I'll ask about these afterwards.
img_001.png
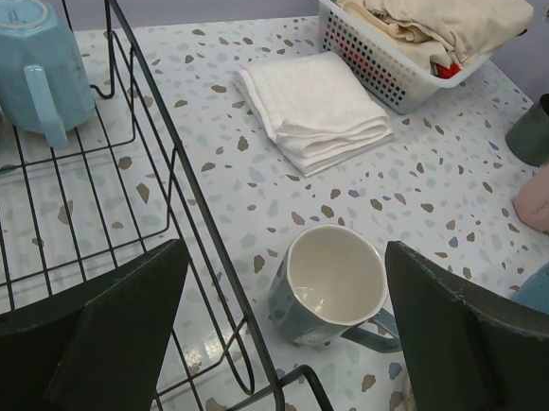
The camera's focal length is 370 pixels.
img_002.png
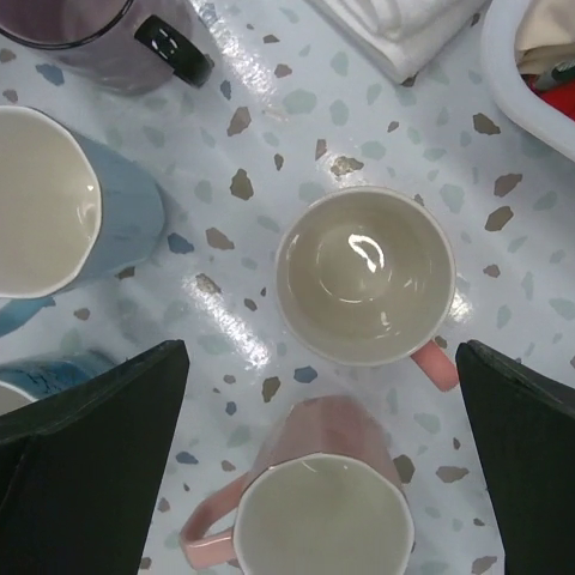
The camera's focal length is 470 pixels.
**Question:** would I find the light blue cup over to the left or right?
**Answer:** left

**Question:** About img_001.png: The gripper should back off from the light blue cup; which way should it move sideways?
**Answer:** right

